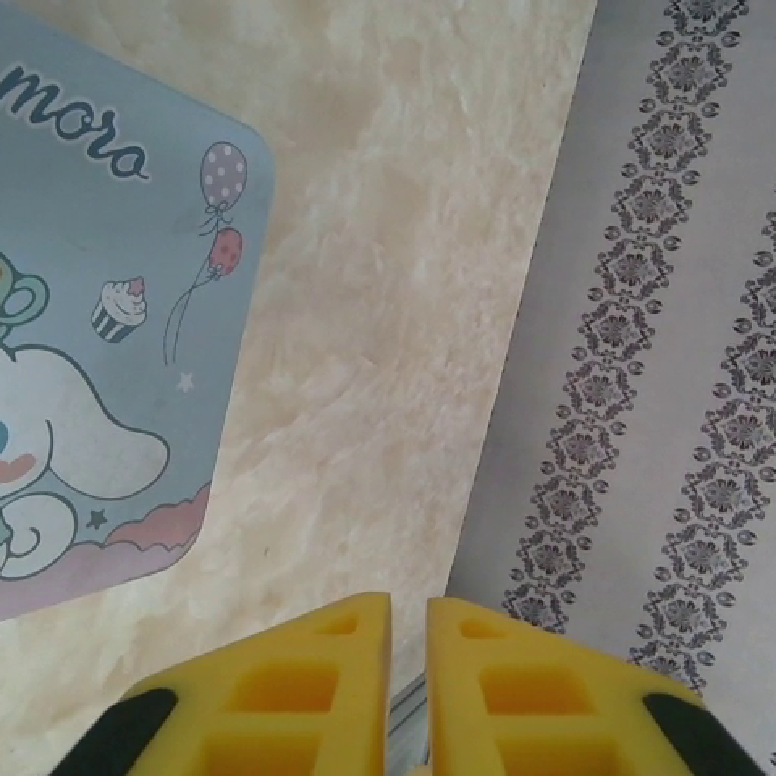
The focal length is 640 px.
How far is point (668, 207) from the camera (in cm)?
58.3
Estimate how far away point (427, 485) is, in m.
0.513
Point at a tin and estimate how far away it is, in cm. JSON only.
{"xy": [44, 324], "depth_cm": 13.5}
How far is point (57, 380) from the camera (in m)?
0.142
